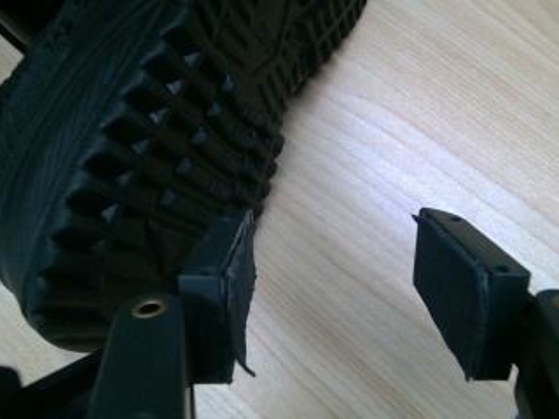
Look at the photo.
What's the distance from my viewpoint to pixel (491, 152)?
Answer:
Approximately 171 mm.
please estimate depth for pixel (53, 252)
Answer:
Approximately 89 mm.
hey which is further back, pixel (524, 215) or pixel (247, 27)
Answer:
Pixel (524, 215).
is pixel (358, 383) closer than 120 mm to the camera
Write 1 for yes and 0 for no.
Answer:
0
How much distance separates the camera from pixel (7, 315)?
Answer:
Approximately 170 mm.
